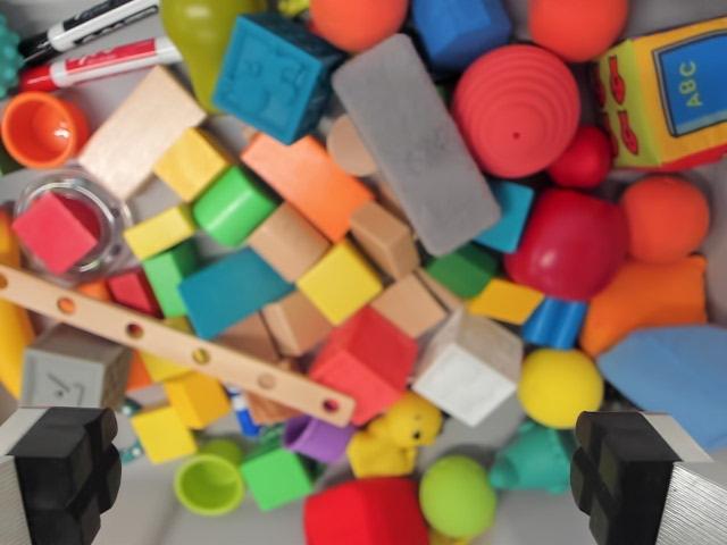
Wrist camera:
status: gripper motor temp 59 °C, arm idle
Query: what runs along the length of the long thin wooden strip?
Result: A row of round holes.
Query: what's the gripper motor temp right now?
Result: The gripper motor is at 59 °C.
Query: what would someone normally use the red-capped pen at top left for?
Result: It's a marker, used for writing or drawing.
Query: What is the range offset of the purple cup @ column 315, row 437 behind the red ridged dome @ column 517, row 109? Measure in centimeters. Number only.
Result: 9.1
Query: How much farther into the scene does the lime cup @ column 209, row 484 lie than the white embossed cube @ column 467, row 367? Measure in centimeters. Number only.
Result: 9.7
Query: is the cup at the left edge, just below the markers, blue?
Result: No, it's orange.
